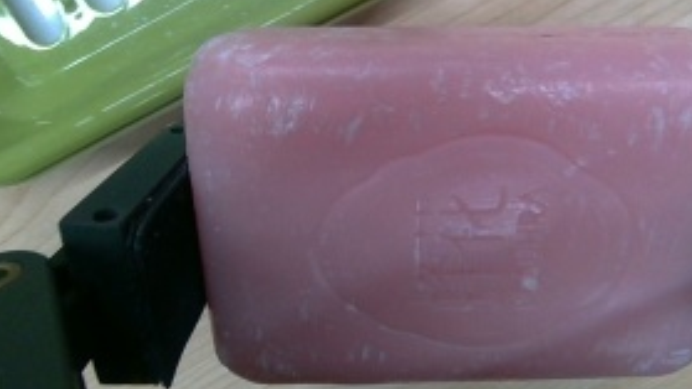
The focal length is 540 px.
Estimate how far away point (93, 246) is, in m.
0.063
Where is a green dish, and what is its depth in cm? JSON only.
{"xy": [6, 87], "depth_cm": 12.9}
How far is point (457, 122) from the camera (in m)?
0.064
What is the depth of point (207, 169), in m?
0.068
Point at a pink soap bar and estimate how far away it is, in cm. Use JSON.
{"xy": [470, 184], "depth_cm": 6.7}
